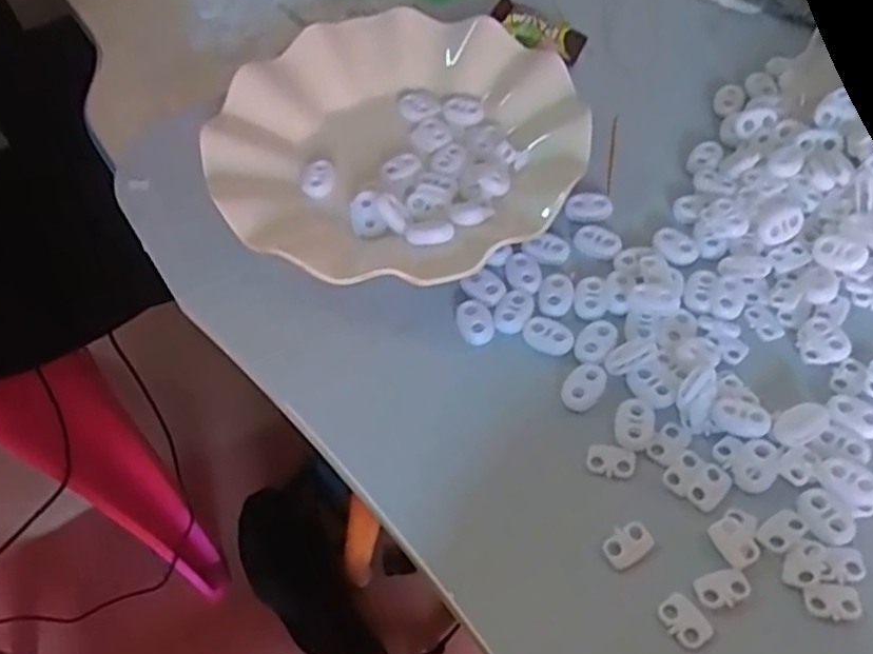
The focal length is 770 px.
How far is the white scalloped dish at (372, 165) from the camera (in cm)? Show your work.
Edges: (201, 147), (590, 147)
Physical span ≈ 18.8 cm
Span in pixels = 590 - 201 = 389 px
Depth = focal length × physical span / span in pixels = 770 × 18.8 / 389 = 37.2 cm
